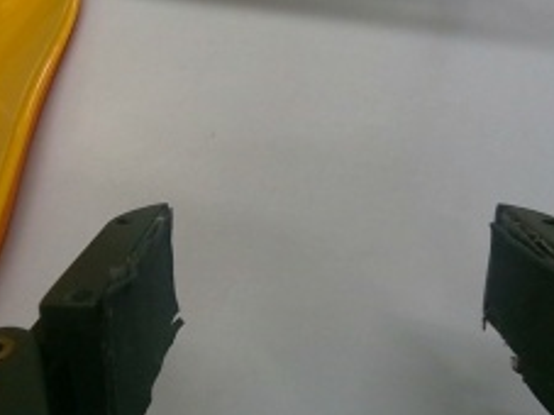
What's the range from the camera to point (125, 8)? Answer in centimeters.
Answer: About 21.0 centimetres.
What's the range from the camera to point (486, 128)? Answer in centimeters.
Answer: About 16.1 centimetres.
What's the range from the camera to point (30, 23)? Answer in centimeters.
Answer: About 19.5 centimetres.
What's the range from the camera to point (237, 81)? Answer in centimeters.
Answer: About 18.1 centimetres.
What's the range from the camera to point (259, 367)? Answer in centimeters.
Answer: About 12.4 centimetres.
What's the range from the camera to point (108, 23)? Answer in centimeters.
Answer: About 20.6 centimetres.
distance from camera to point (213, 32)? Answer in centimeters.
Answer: About 19.8 centimetres.
